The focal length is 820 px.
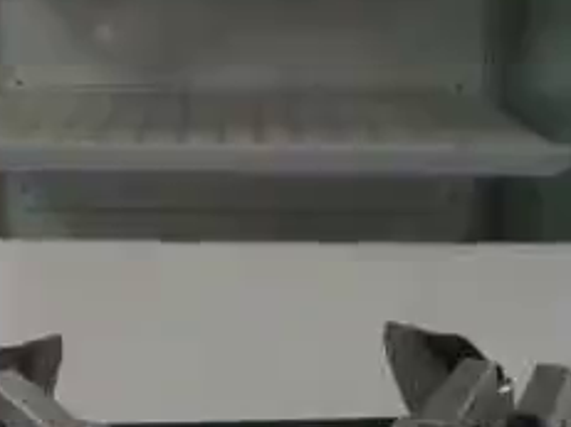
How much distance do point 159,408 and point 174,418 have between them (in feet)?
0.036

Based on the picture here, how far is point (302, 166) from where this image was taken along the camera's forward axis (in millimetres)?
1112

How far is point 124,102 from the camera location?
134.0 cm

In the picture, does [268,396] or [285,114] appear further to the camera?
[285,114]

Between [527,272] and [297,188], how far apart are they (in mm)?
948

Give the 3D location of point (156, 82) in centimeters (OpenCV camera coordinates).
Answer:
(-23.4, -23.6, 145.5)

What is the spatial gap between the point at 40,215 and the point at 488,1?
0.890m

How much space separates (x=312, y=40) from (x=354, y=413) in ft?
3.732

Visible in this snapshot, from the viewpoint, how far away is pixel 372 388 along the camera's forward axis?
0.411 m

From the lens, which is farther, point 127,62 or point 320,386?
point 127,62

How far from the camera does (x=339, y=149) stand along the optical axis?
3.661ft

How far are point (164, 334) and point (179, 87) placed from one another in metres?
1.051

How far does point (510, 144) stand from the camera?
3.824 feet

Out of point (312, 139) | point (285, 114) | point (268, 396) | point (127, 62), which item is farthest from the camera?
point (127, 62)

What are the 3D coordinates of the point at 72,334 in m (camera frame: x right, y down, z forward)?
(-0.119, 0.067, 0.449)

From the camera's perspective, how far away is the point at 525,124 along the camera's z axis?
1.280 m

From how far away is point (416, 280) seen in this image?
540 mm

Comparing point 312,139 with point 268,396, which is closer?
point 268,396

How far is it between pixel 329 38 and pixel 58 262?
39.38 inches

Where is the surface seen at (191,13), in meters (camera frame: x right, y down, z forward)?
(-0.168, -0.353, 1.425)

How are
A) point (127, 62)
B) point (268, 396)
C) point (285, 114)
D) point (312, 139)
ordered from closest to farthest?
point (268, 396)
point (312, 139)
point (285, 114)
point (127, 62)

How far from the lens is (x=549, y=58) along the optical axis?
4.159 ft

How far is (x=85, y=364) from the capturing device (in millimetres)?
417
